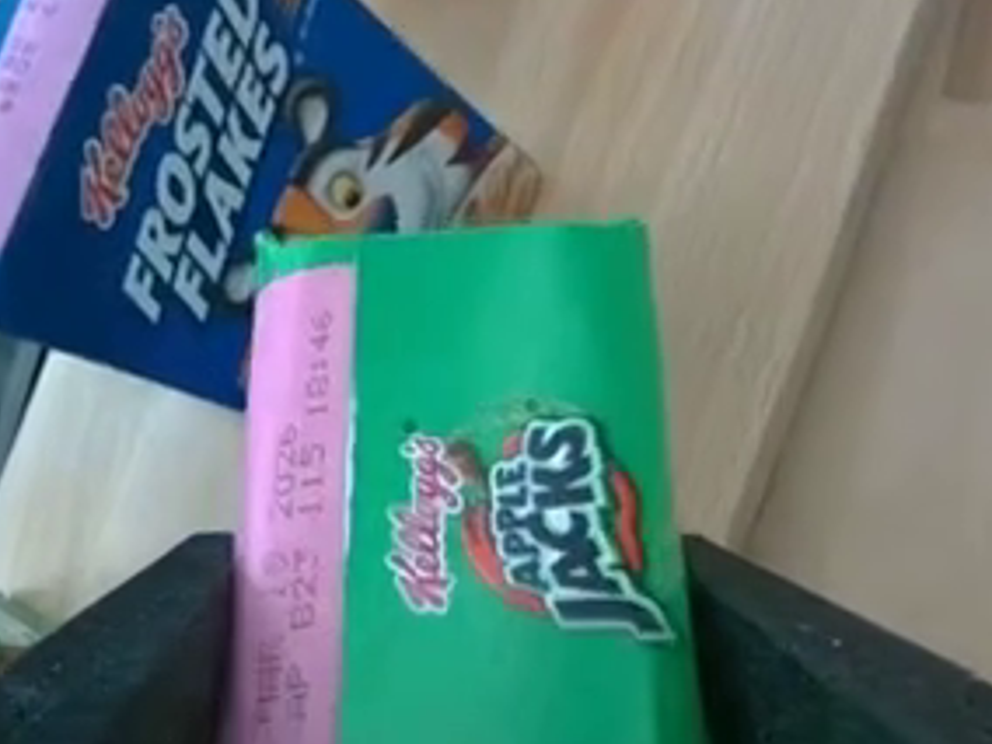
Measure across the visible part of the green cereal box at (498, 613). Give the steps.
Actual size: about 3.6 cm
Edge pixels: (239, 613), (686, 613)
Size in the image = 686 - 239 = 447 px
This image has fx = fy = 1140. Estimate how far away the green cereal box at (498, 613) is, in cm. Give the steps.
Distance = focal length * actual size / size in the image = 1140 * 3.6 / 447 = 9.2 cm
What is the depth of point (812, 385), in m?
0.251
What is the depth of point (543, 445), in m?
0.097
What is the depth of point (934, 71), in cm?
25.2
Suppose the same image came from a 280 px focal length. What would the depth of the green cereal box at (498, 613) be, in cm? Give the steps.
Distance = focal length * actual size / size in the image = 280 * 3.6 / 447 = 2.3 cm
